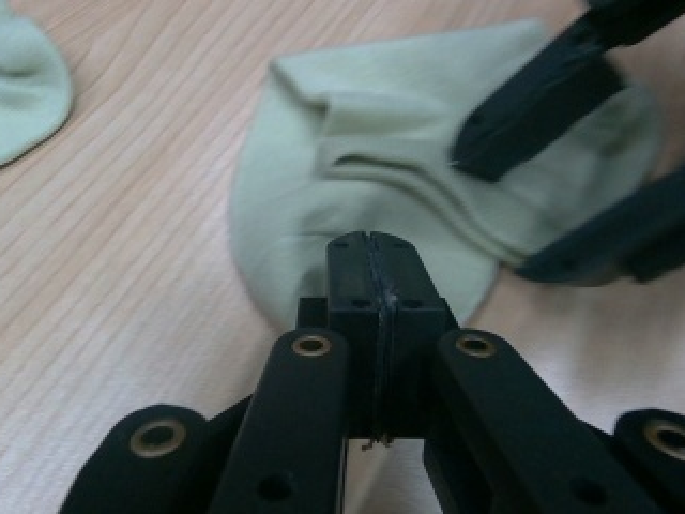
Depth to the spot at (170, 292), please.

roughly 117 millimetres

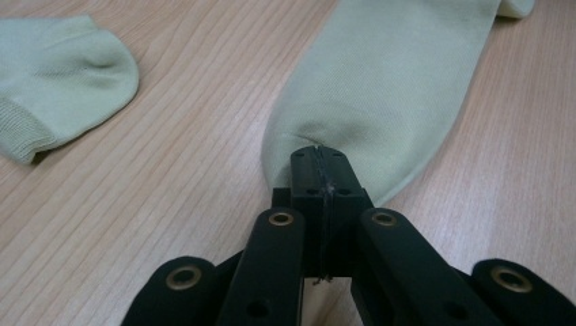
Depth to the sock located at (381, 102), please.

roughly 111 millimetres

